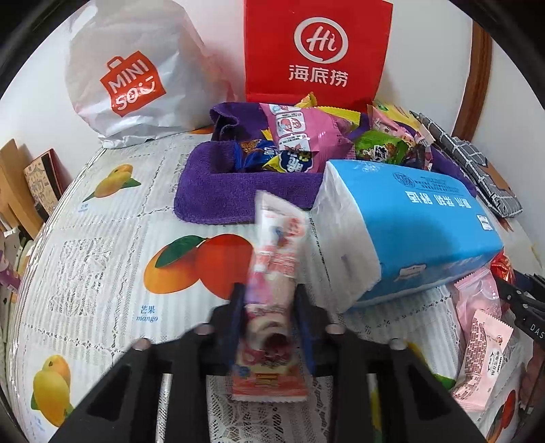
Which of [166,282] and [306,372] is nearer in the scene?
[306,372]

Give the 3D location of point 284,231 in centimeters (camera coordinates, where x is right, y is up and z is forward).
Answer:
(0.9, 0.3, 12.3)

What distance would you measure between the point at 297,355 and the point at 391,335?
0.209 feet

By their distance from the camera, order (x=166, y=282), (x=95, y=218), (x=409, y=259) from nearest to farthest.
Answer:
(x=409, y=259)
(x=166, y=282)
(x=95, y=218)

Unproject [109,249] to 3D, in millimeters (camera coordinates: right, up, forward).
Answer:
(-134, -11, 139)

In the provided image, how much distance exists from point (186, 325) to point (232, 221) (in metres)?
0.082

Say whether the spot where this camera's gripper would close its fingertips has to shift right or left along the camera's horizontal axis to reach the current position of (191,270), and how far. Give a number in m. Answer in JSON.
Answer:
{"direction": "left", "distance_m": 0.052}

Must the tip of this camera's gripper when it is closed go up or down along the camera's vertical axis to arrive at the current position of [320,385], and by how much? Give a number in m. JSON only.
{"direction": "down", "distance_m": 0.046}

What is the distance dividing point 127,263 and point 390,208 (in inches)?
6.99

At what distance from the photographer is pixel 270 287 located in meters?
0.106

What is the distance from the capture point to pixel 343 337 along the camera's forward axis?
0.237 ft

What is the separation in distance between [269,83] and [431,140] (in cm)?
24.1

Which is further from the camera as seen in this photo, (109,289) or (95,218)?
(95,218)

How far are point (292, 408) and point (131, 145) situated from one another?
1.256 ft

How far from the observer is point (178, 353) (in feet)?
0.199

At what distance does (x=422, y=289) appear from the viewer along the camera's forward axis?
117mm

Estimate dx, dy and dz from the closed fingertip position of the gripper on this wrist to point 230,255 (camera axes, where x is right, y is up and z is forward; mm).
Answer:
(-26, 22, 12)

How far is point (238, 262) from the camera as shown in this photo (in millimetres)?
140

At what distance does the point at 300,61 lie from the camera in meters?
0.229

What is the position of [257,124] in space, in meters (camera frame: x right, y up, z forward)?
(-0.017, 0.163, 0.274)

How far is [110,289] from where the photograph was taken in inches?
4.61

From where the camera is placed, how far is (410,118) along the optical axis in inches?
12.80

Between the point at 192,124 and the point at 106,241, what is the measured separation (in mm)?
221

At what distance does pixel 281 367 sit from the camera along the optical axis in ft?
0.302

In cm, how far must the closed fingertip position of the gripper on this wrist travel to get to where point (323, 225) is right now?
5.8

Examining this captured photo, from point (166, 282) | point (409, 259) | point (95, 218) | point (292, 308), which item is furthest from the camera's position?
point (95, 218)
